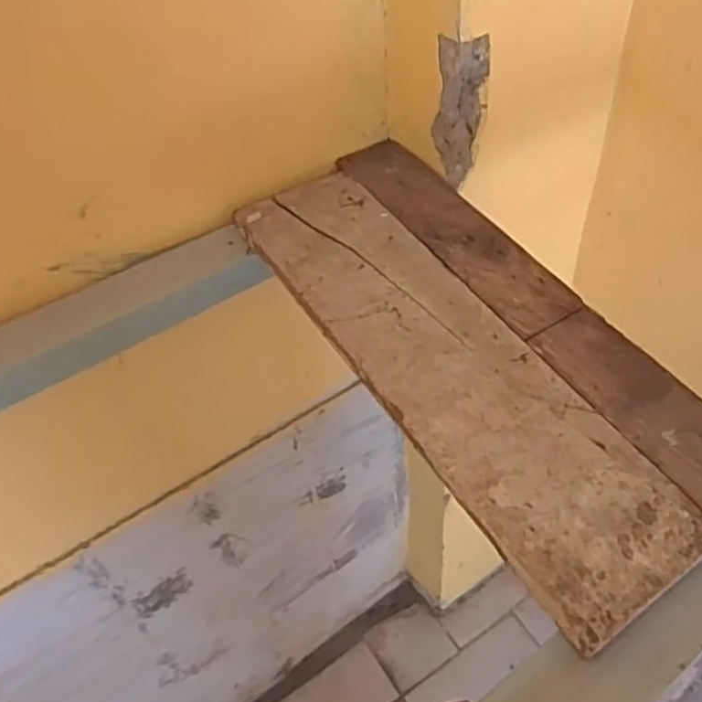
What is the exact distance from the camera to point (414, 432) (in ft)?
1.56

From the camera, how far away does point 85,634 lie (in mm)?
948

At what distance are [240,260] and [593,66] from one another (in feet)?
1.41

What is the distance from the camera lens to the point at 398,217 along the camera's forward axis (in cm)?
63.3

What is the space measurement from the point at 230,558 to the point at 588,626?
73.9 centimetres

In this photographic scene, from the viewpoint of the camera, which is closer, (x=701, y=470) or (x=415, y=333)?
(x=701, y=470)

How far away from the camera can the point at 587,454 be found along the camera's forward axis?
0.45 meters

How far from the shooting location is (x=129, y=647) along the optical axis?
1019 mm

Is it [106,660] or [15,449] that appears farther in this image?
[106,660]

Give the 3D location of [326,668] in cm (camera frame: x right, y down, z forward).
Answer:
(-3.4, 63.3, 140.0)

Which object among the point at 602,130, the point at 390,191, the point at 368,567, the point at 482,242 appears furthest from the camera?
the point at 368,567

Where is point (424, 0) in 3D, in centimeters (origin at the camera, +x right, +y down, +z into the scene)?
(6.8, -31.2, 57.3)

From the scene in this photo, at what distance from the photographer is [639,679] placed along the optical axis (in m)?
0.37

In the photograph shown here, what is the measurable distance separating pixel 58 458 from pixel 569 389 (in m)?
0.55

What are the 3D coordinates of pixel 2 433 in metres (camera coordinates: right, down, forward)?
(-0.323, 0.076, 0.699)

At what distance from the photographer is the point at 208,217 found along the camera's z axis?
0.65 metres

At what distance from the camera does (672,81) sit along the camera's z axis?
0.66m

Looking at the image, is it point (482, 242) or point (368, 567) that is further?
point (368, 567)

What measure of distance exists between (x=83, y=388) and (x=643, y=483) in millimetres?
557

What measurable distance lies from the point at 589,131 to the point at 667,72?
0.12m

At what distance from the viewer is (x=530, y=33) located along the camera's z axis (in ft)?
2.00

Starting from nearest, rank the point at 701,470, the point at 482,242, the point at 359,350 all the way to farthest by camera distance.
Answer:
the point at 701,470, the point at 359,350, the point at 482,242

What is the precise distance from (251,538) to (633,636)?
72.4 centimetres
